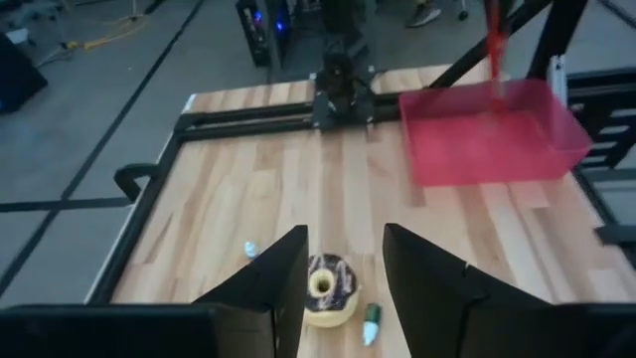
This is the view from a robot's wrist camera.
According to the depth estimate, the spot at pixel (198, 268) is 52 cm from the camera.
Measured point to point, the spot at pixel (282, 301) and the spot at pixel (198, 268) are 51 cm apart.
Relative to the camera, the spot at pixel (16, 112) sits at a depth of 309 cm.
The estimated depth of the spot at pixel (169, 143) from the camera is 72 cm.
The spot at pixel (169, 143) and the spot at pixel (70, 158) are 232 cm apart.
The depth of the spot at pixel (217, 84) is 285 cm.
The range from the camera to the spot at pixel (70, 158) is 243 cm.
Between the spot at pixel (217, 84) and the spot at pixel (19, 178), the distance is 164 cm.
